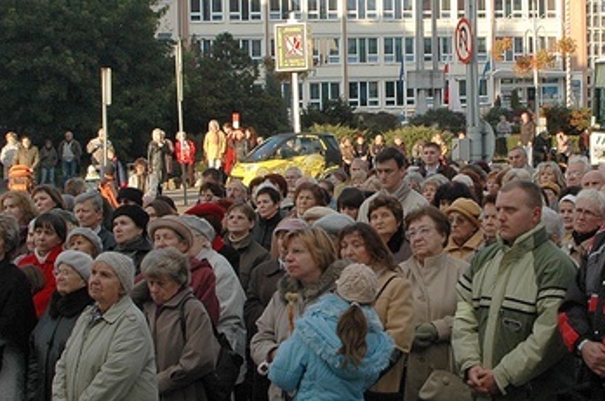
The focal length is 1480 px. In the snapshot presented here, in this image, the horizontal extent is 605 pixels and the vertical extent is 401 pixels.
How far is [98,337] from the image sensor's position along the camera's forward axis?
740 cm

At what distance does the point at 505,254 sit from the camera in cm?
723

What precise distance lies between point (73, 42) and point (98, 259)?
47247 mm

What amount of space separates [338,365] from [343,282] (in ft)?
1.29

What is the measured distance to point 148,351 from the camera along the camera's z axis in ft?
24.2

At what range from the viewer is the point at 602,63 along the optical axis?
4199cm

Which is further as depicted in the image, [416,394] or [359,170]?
[359,170]

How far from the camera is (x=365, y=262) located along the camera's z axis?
7.83 m

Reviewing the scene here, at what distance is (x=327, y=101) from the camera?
61.4 meters

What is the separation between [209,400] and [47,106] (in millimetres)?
46269

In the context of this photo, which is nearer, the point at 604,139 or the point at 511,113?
the point at 604,139

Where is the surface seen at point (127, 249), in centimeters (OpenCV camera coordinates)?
(-112, 31, 963)

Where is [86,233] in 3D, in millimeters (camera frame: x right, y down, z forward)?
(-1274, 192, 8879)

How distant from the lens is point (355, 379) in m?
6.79

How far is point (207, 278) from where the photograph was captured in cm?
868

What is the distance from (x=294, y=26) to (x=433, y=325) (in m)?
32.8

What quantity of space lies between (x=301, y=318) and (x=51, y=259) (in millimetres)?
3286

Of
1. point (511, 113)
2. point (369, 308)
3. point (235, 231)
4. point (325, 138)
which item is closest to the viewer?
point (369, 308)

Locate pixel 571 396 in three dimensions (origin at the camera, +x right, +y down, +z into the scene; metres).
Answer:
(1.32, 0.97, 7.30)

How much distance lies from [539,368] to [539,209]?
777mm

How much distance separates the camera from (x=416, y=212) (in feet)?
26.9

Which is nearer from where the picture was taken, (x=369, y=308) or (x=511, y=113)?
(x=369, y=308)

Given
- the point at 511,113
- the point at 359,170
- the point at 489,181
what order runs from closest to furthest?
the point at 489,181, the point at 359,170, the point at 511,113
